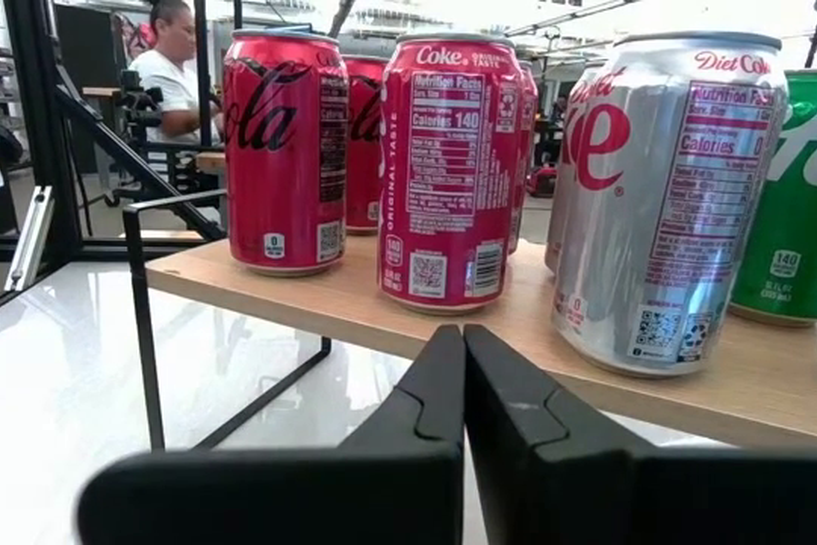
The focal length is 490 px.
Out of the silver can at pixel x=684, y=99 and the red can at pixel x=365, y=67, which is closer in?
the silver can

What does the red canned beverage at pixel x=285, y=100 measure lengthwise? (Unit: centimetres)
12.0 cm

What's the grasp width for the red canned beverage at pixel x=285, y=100? (Unit: centimetres)
6.1 cm

From this vantage point, how far off is the red canned beverage at pixel x=285, y=100? (Unit: centimetres)
23.4 cm

Determine the length of the silver can at pixel x=684, y=99. (Unit: centimetres)
11.7 cm

Say how far the red canned beverage at pixel x=285, y=100 is from the red can at pixel x=365, y=67. (Unit: centimetres)
11.1 cm

